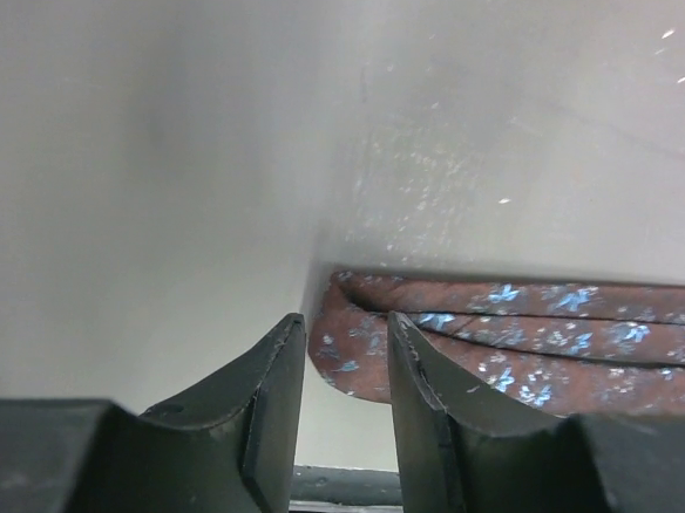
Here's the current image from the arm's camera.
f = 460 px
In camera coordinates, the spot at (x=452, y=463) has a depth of 0.05m.
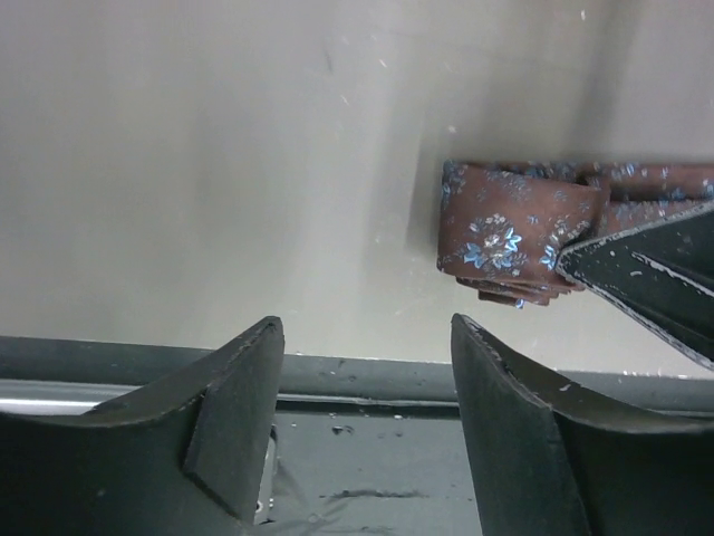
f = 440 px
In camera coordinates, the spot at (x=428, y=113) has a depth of 0.24m.
